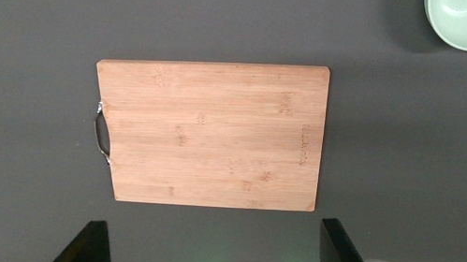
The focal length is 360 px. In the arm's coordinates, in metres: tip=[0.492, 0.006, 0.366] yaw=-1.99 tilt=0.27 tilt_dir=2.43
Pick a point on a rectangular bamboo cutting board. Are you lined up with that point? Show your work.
Rectangular bamboo cutting board: at (212, 135)
Going straight down, the gripper lands at: (251, 61)
Gap right in the picture ≈ -0.057 m
Gap up in the picture ≈ -0.112 m
Picture right, in the arm's axes = (cos(yaw), sin(yaw)) = (cos(-1.99), sin(-1.99)) = (-0.407, -0.913)
Picture up, in the arm's axes = (-sin(yaw), cos(yaw)) = (0.913, -0.407)
Move = gap right × picture right + gap up × picture up = -0.057 × (-0.407, -0.913) + (-0.112) × (0.913, -0.407) = (-0.079, 0.098) m
Target = tip + move = (0.492, 0.006) + (-0.079, 0.098) = (0.413, 0.104) m
Distance to move = √((-0.079)² + 0.098²) = 0.126 m
Lined up (within 0.02 m)? 0.126 ≥ 0.02, so no
